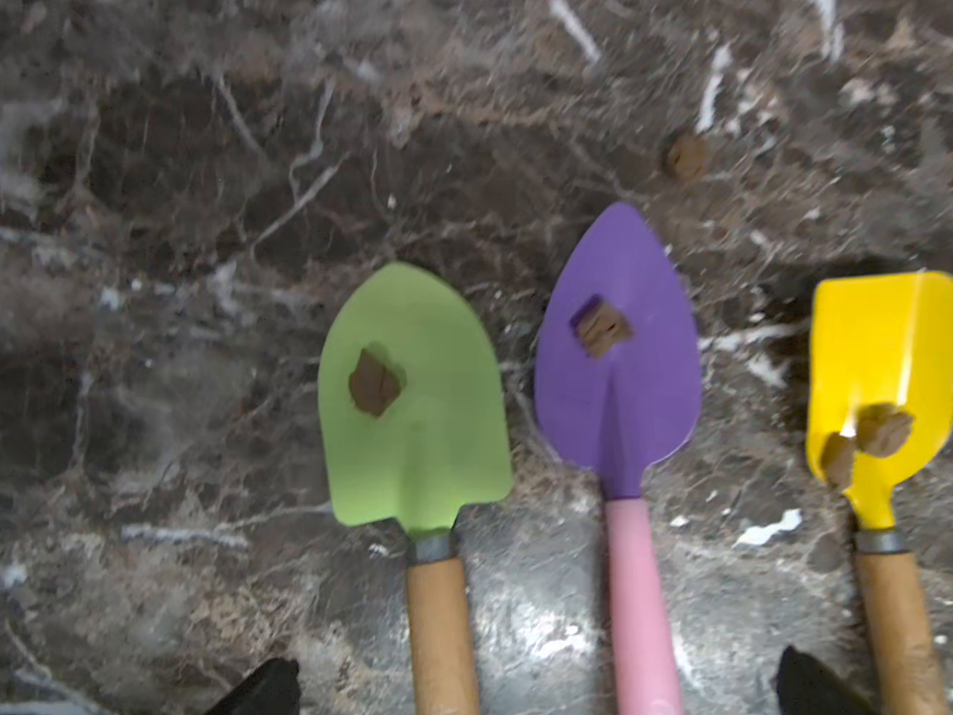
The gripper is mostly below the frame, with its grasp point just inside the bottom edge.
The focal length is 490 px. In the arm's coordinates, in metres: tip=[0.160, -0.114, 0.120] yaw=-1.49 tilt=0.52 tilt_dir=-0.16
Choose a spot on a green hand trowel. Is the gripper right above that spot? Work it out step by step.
Green hand trowel: pixel (415, 440)
Where the gripper would land: (496, 538)
Gap right in the image ≈ -0.032 m
Gap up in the image ≈ 0.039 m
Image right, in the arm's axes = (cos(yaw), sin(yaw)) = (cos(-1.49), sin(-1.49)) = (0.081, -0.997)
Image up, in the arm's axes = (-sin(yaw), cos(yaw)) = (0.997, 0.081)
Move = gap right * image right + gap up * image up = -0.032 * (0.081, -0.997) + 0.039 * (0.997, 0.081) = (0.036, 0.035) m
Goal = tip + move = (0.160, -0.114) + (0.036, 0.035) = (0.196, -0.079) m
Length of the move = sqrt(0.036^2 + 0.035^2) = 0.050 m
Lined up (within 0.02 m)? 0.050 >= 0.02, so no
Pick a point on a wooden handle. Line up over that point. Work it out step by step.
Wooden handle: pixel (899, 622)
Where the gripper would land: (496, 538)
Gap right in the image ≈ 0.162 m
Gap up in the image ≈ -0.032 m
Image right, in the arm's axes = (cos(yaw), sin(yaw)) = (cos(-1.49), sin(-1.49)) = (0.081, -0.997)
Image up, in the arm's axes = (-sin(yaw), cos(yaw)) = (0.997, 0.081)
Move = gap right * image right + gap up * image up = 0.162 * (0.081, -0.997) + (-0.032) * (0.997, 0.081) = (-0.019, -0.164) m
Goal = tip + move = (0.160, -0.114) + (-0.019, -0.164) = (0.141, -0.278) m
Length of the move = sqrt((-0.019)^2 + (-0.164)^2) = 0.165 m
Already lined up (within 0.02 m)? 0.165 >= 0.02, so no
